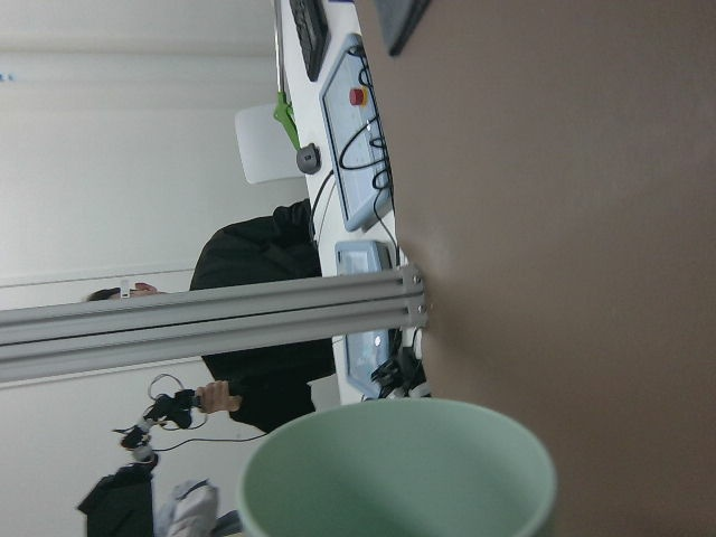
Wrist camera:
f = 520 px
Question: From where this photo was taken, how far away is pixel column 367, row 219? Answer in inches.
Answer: approx. 35.4 inches

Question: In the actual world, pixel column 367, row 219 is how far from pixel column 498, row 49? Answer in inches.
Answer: approx. 18.5 inches

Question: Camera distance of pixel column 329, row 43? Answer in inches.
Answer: approx. 40.8 inches

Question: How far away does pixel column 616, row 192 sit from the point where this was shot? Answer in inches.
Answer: approx. 13.2 inches

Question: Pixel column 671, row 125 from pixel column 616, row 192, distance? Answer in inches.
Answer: approx. 2.0 inches

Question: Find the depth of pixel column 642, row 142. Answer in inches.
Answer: approx. 12.6 inches

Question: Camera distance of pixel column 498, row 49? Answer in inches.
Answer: approx. 17.8 inches

